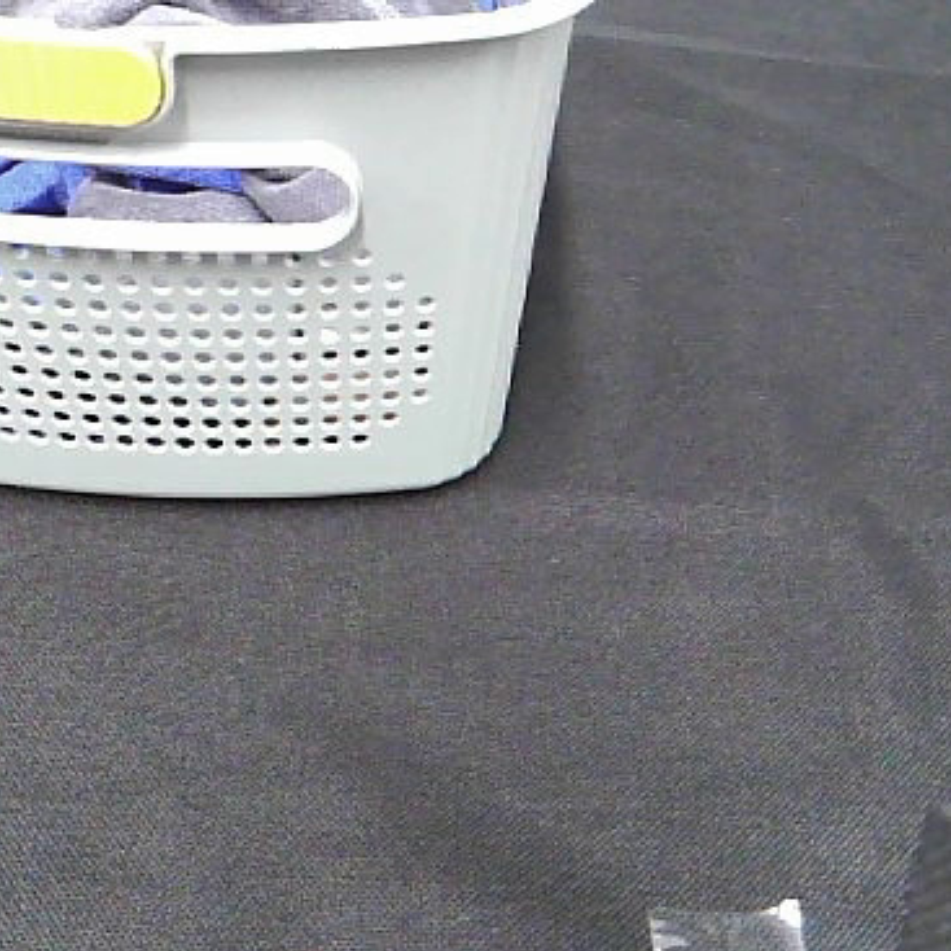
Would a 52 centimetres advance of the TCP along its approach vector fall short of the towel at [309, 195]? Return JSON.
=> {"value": false}
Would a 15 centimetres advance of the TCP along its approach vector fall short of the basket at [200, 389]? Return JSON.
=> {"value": true}
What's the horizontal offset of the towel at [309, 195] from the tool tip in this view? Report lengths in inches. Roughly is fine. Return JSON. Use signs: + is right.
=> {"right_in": -1}
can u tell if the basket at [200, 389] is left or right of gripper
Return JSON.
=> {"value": "left"}
